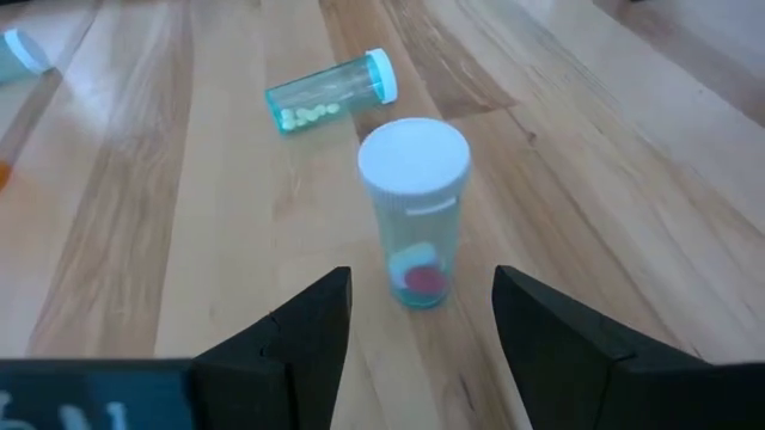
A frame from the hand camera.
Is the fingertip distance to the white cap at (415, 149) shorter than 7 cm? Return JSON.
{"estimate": true}
